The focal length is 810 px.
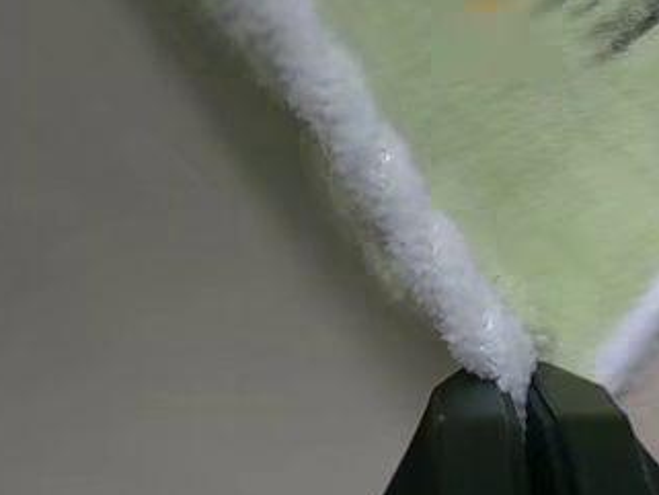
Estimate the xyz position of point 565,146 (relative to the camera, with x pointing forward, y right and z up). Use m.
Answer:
(0.158, 0.047, 0.020)

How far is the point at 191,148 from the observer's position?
0.137 metres

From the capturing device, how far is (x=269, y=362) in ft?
0.458

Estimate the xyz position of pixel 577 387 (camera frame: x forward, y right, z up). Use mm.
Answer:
(82, 26, -15)

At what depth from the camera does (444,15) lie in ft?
0.494

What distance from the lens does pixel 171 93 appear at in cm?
13.6

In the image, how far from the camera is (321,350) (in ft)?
0.467

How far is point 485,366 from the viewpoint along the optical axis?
0.086 m

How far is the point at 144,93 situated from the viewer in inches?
5.29

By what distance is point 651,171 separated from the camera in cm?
16.4

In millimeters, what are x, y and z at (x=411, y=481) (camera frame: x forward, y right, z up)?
(72, 7, -21)

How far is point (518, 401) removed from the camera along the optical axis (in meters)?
0.084
